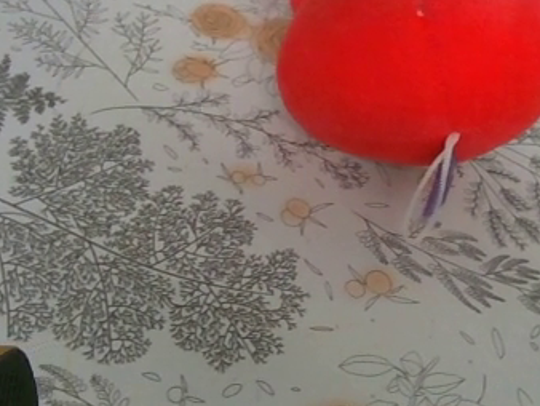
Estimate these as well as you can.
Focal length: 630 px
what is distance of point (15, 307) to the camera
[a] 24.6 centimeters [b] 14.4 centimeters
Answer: [a]
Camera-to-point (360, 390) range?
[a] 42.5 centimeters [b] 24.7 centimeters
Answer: [b]
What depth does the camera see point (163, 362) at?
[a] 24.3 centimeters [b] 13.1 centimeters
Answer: [a]
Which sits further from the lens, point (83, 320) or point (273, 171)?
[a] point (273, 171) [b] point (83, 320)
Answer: [a]
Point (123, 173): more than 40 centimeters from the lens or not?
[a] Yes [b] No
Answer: [b]
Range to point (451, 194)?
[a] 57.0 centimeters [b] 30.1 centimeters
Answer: [b]
